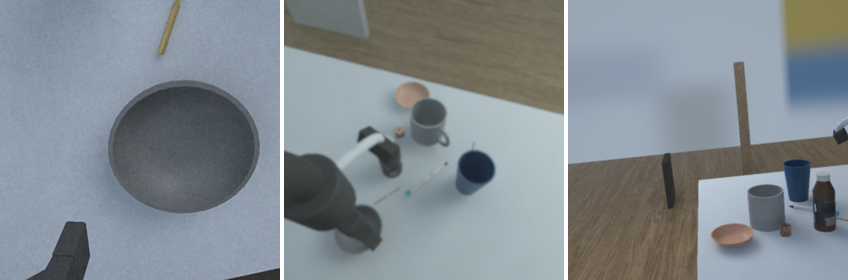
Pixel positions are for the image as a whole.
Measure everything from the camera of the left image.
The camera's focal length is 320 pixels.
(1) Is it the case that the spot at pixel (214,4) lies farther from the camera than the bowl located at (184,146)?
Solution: No
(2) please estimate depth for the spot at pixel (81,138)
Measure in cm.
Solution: 22.7 centimeters
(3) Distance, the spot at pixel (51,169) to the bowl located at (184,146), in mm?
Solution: 101 millimeters
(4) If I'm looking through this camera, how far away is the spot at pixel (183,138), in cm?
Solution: 21.5 centimeters
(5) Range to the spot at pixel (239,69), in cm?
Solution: 19.4 centimeters
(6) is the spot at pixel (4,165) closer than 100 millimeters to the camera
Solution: No
